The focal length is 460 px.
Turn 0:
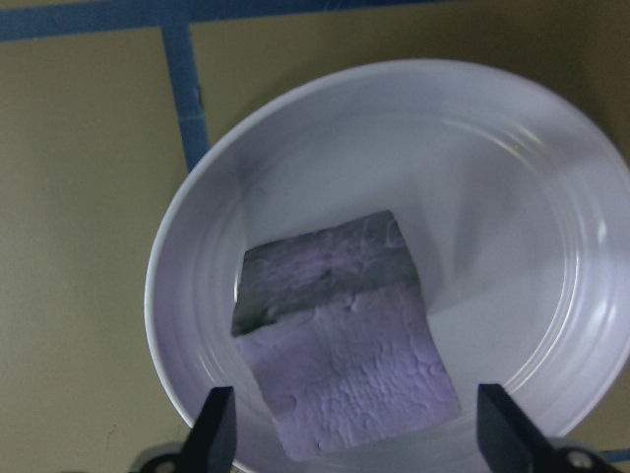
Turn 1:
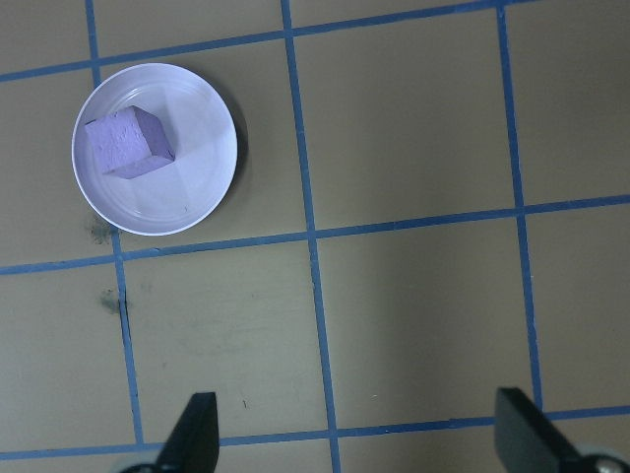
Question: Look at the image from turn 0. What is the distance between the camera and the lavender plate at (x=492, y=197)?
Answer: around 186 mm

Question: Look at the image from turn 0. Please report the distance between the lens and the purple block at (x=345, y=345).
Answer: around 139 mm

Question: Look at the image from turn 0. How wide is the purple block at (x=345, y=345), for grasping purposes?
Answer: around 56 mm

